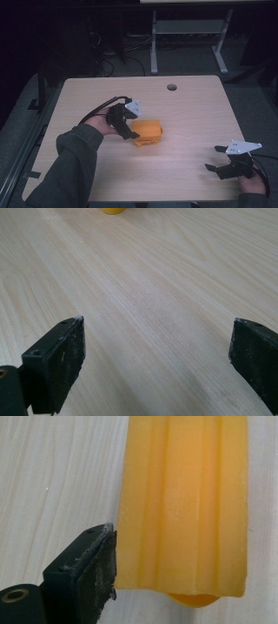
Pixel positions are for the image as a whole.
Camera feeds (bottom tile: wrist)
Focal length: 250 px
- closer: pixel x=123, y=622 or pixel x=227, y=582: pixel x=227, y=582
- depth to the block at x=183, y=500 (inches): 5.2
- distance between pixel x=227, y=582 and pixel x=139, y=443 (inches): 3.6
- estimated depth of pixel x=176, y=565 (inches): 4.9
